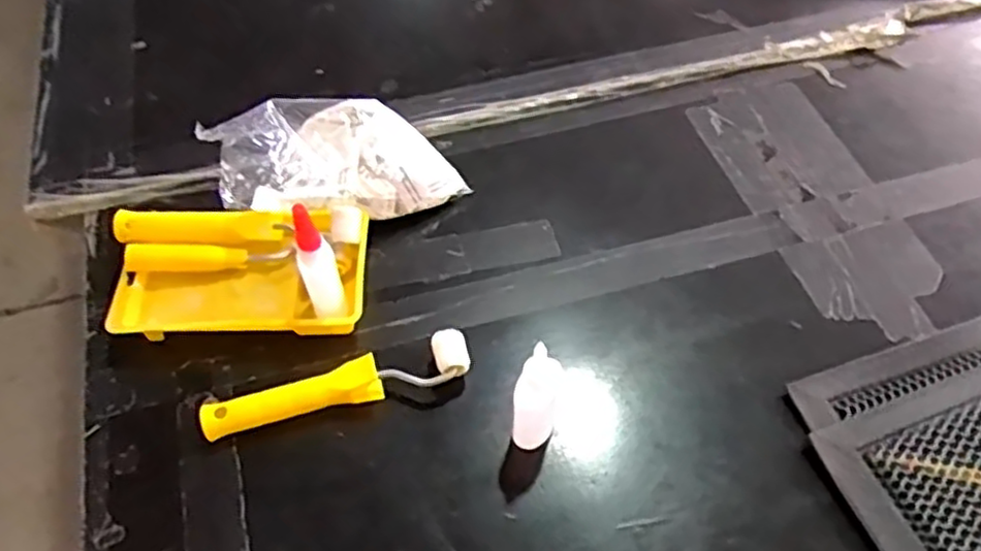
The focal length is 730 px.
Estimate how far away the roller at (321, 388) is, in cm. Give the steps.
Edge pixels: (201, 431), (467, 350)
True size ≈ 20.9 cm
Size in pixels = √((467 − 201)² + (431 − 350)²) = 278 px
Distance = focal length × true size ÷ size in pixels = 730 × 20.9 ÷ 278 = 54.9 cm
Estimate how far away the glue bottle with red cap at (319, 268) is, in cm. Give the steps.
Edge pixels: (299, 203), (333, 317)
True size ≈ 9.0 cm
Size in pixels = √((333 − 299)² + (317 − 203)²) = 119 px
Distance = focal length × true size ÷ size in pixels = 730 × 9.0 ÷ 119 = 55.2 cm
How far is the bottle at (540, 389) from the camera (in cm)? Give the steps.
Edge pixels: (542, 341), (523, 450)
True size ≈ 7.6 cm
Size in pixels = √((542 − 523)² + (450 − 341)²) = 111 px
Distance = focal length × true size ÷ size in pixels = 730 × 7.6 ÷ 111 = 50.0 cm
